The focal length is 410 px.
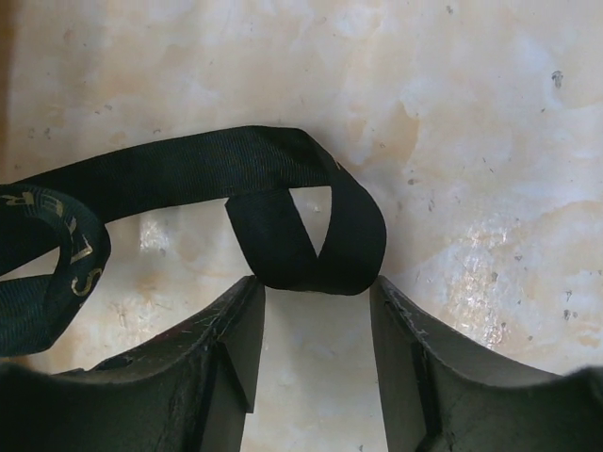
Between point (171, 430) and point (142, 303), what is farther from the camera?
point (142, 303)

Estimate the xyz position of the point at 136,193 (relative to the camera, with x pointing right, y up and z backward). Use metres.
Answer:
(-0.064, 0.013, -0.161)

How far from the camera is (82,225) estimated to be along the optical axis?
12.6 centimetres

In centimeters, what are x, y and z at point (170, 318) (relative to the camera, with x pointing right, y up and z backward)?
(-5.2, -3.7, -16.6)

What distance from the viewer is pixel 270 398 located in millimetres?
161

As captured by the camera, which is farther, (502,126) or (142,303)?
(142,303)

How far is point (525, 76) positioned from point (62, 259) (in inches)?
6.38

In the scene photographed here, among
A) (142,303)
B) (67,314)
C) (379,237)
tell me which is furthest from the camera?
(142,303)

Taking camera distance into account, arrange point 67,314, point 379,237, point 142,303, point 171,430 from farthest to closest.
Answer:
1. point 142,303
2. point 379,237
3. point 67,314
4. point 171,430

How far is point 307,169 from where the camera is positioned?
0.148 m

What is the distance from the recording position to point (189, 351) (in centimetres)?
8.1

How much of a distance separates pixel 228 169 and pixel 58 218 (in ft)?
0.185

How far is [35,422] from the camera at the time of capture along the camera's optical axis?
0.125 feet

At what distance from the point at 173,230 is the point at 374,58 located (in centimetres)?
9.9

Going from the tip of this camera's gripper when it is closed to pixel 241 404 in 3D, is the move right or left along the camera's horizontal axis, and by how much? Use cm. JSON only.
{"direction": "left", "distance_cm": 2.1}

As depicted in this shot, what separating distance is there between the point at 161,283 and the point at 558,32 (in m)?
0.172

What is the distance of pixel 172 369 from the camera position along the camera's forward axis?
0.068 m

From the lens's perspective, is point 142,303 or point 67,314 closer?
point 67,314

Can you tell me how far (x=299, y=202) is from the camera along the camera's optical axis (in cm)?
15.2

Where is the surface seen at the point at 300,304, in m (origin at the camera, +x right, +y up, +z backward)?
(0.000, -0.030, -0.156)

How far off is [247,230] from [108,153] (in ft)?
0.207

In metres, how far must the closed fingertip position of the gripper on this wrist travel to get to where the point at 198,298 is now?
0.048

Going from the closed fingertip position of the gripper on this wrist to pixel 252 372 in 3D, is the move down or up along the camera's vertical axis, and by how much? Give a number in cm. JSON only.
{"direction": "down", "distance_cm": 2.2}

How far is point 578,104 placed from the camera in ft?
0.439

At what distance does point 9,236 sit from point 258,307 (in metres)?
0.078

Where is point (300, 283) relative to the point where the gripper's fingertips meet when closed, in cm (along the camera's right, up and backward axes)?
(-0.5, 0.0, -0.1)

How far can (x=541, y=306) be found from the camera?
14.1 cm
